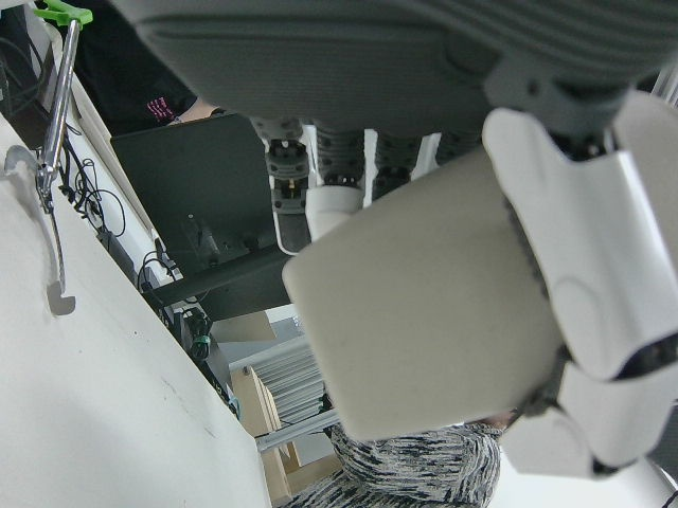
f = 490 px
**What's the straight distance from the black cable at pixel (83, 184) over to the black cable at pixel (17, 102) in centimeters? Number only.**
22.5

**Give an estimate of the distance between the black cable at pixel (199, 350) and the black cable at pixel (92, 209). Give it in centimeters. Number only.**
40.3

